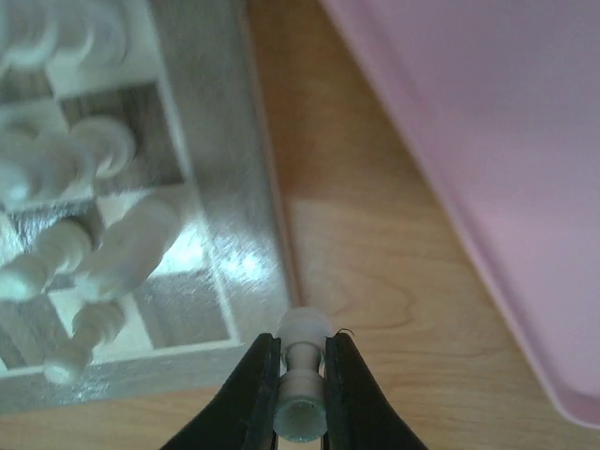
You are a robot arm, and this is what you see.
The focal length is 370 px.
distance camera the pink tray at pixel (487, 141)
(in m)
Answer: ~0.131 m
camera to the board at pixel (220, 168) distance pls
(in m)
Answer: ~0.112 m
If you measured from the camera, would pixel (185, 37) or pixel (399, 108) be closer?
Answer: pixel (185, 37)
